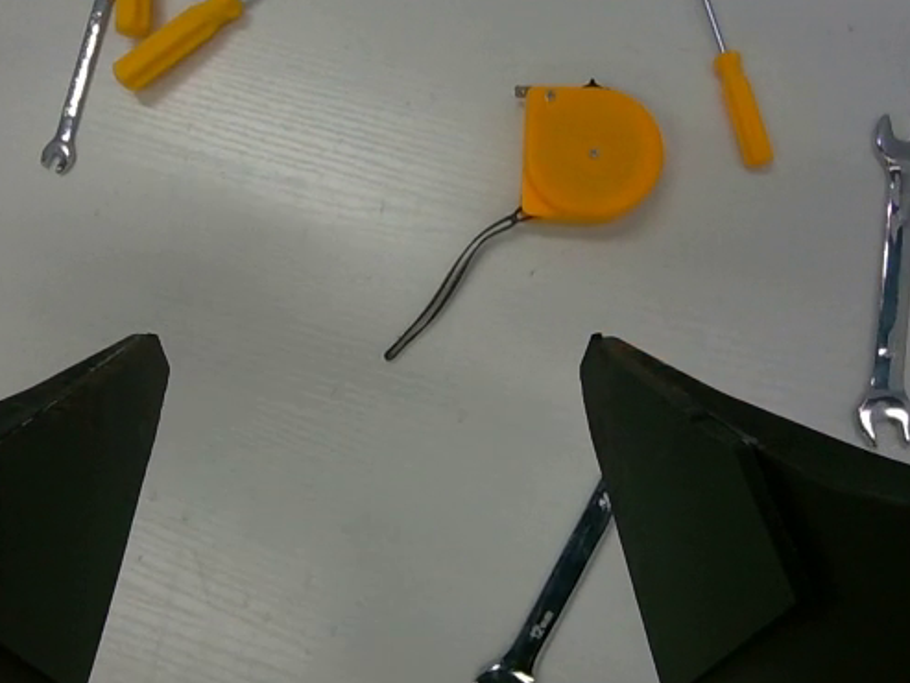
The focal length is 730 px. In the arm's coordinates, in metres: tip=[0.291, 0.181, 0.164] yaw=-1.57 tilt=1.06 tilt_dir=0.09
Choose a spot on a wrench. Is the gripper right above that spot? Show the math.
Wrench: at (892, 281)
Spot straight below the gripper: (434, 374)
Error right in the picture: about 0.182 m
Error up in the picture: about 0.035 m
Picture right, in the arm's axes = (cos(yaw), sin(yaw)) = (cos(-1.57), sin(-1.57)) = (0.001, -1.000)
Picture up, in the arm's axes = (-sin(yaw), cos(yaw)) = (1.000, 0.001)
Move = error right * picture right + error up * picture up = 0.182 * (0.001, -1.000) + 0.035 * (1.000, 0.001) = (0.035, -0.182) m
Goal = tip + move = (0.291, 0.181) + (0.035, -0.182) = (0.326, -0.001) m
Length of the move = sqrt(0.035^2 + (-0.182)^2) = 0.185 m
Lined up (within 0.02 m)? 0.185 >= 0.02, so no
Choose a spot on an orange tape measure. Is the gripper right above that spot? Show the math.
Orange tape measure: at (591, 155)
Spot straight below the gripper: (434, 374)
Error right in the picture: about 0.067 m
Error up in the picture: about 0.086 m
Picture right, in the arm's axes = (cos(yaw), sin(yaw)) = (cos(-1.57), sin(-1.57)) = (0.001, -1.000)
Picture up, in the arm's axes = (-sin(yaw), cos(yaw)) = (1.000, 0.001)
Move = error right * picture right + error up * picture up = 0.067 * (0.001, -1.000) + 0.086 * (1.000, 0.001) = (0.086, -0.067) m
Goal = tip + move = (0.291, 0.181) + (0.086, -0.067) = (0.377, 0.114) m
Length of the move = sqrt(0.086^2 + (-0.067)^2) = 0.109 m
Lined up (within 0.02 m)? 0.109 >= 0.02, so no
